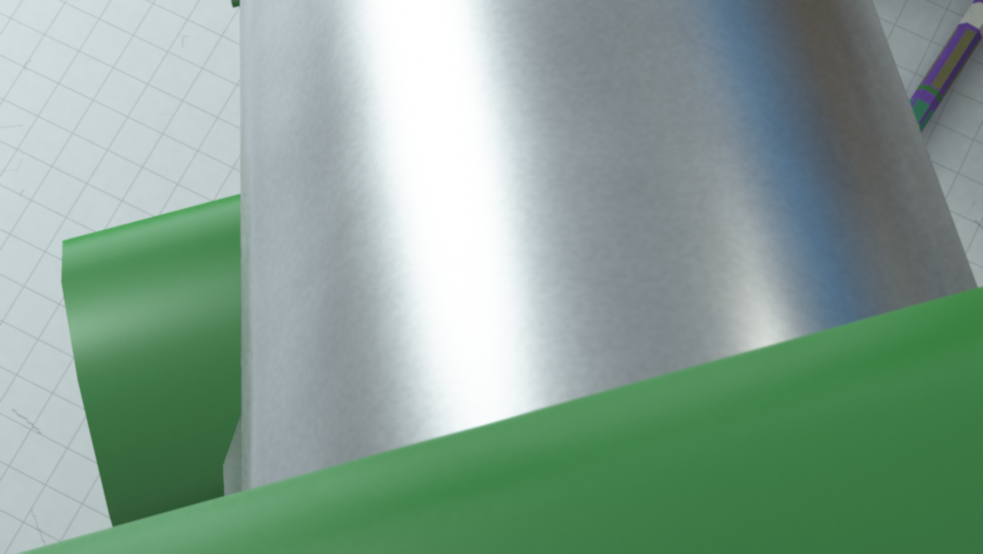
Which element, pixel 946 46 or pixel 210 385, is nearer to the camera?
pixel 210 385

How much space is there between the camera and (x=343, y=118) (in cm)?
23.0

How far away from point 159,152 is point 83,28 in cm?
4.7

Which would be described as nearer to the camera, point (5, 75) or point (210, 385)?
point (210, 385)

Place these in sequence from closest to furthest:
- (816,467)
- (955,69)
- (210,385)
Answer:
(816,467) → (210,385) → (955,69)

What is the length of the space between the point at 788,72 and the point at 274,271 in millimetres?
57

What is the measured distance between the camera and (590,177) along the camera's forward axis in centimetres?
20.8

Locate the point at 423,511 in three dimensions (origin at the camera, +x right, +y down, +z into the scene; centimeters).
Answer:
(-0.5, 1.8, 16.9)

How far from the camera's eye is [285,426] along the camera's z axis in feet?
0.70

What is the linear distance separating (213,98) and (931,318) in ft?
1.57

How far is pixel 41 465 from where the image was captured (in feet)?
1.99

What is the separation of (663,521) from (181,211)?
0.26m

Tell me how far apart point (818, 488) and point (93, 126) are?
1.654 feet

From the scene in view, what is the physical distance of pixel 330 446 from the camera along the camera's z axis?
20.2 cm

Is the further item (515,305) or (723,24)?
(723,24)

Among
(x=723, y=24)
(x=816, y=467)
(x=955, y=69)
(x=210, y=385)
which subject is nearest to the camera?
(x=816, y=467)

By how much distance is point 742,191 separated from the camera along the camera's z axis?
0.21 m

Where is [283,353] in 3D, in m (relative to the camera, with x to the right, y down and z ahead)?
(-0.021, 0.008, 0.220)

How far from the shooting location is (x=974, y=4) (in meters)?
0.65

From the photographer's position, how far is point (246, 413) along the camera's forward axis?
9.29 inches

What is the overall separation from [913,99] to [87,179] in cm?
24.1

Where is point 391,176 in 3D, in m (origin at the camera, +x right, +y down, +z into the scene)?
(-0.010, -0.010, 0.219)

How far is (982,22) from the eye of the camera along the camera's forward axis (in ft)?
2.11
